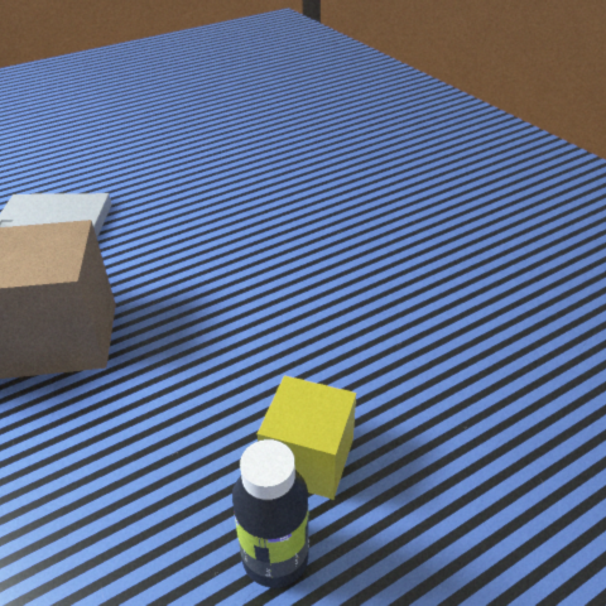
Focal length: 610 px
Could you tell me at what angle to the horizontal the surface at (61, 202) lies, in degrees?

0°

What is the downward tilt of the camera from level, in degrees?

42°

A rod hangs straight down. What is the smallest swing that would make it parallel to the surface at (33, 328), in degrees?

0°

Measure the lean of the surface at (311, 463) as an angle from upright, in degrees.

0°

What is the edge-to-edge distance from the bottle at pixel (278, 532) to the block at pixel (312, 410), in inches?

1.1 inches

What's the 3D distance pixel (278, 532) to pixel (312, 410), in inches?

4.0 inches

